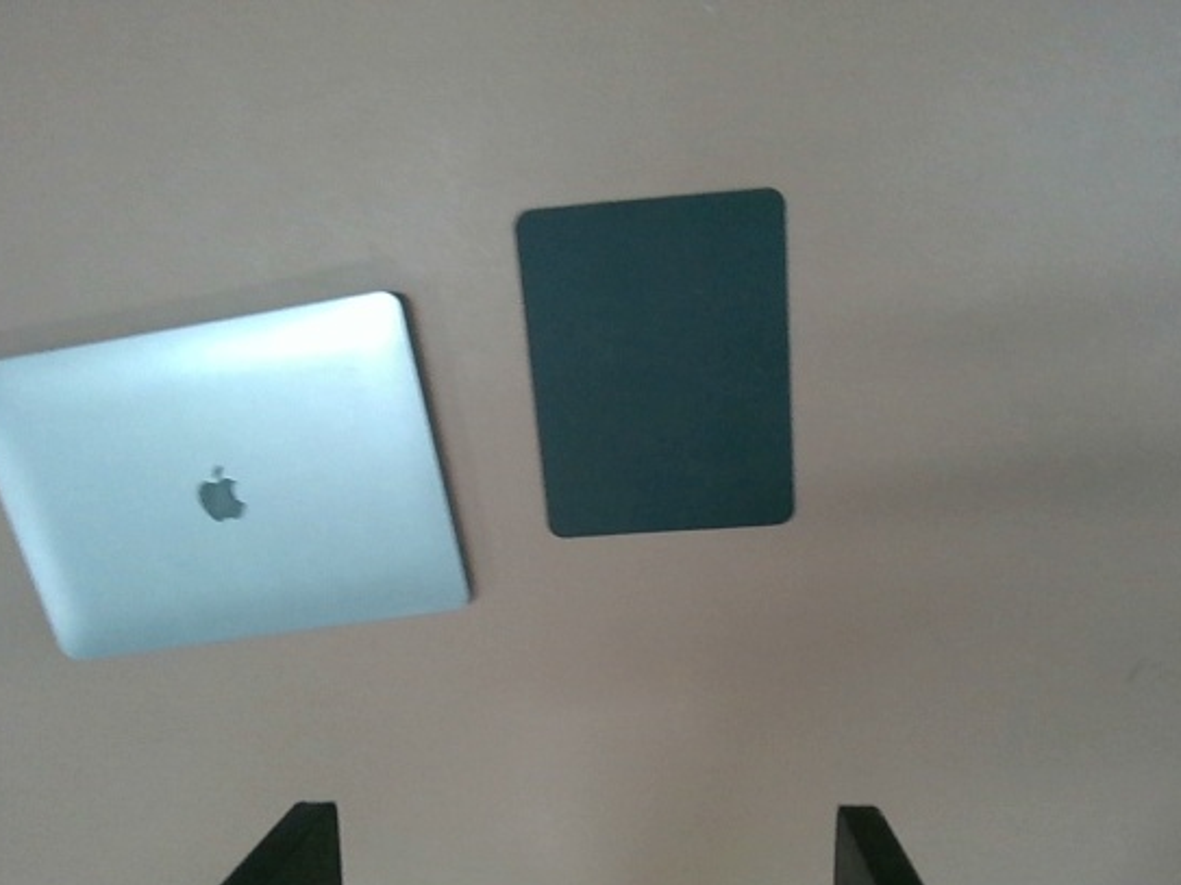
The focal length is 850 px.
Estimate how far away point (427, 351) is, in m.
0.537
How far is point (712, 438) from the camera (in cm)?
54.3
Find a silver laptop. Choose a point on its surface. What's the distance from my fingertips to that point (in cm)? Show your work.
Where the fingertips would meet: pixel (586, 849), depth ≈ 16.4 cm
Silver laptop: pixel (225, 479), depth ≈ 55.8 cm
Ahead = object depth - fingertip depth = 55.8 - 16.4 = 39.4 cm
Right of the fingertips ≈ -26.6 cm
Down from the fingertips ≈ -9.7 cm
Straight-line distance = √(ahead² + right² + down²) = √(39.4² + (-26.6)² + (-9.7)²) = 48.5 cm
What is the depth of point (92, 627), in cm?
59.8
